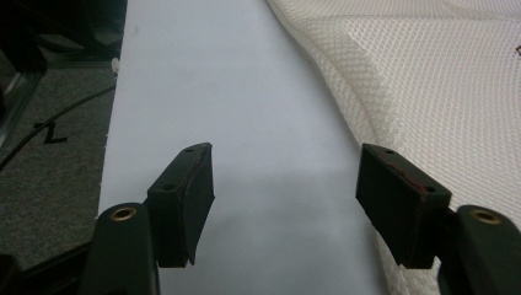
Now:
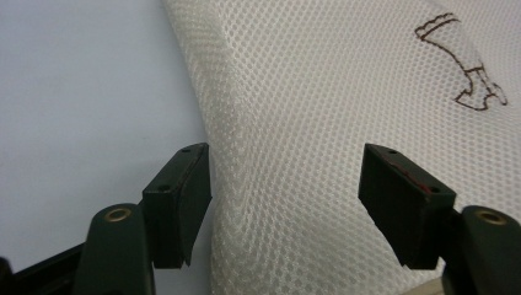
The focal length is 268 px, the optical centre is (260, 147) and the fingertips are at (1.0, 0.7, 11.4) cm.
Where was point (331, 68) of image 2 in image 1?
[445, 78]
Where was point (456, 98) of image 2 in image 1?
out of view
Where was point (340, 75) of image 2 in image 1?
[454, 84]
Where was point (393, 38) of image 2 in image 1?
[496, 55]
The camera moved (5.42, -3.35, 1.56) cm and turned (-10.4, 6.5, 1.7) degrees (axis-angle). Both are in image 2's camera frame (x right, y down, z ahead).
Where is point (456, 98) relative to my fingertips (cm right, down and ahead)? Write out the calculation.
Same point in image 1: out of view, so can't triangulate
Estimated depth ≈ 18.1 cm
Right of the camera ≈ 13.4 cm
Down from the camera ≈ -3.3 cm
From the fingertips = (right, down, depth) − fingertips = (13.4, -3.3, 18.1) − (1.0, 0.7, 11.4) = (12.4, -4.0, 6.7) cm
Between the fingers? no
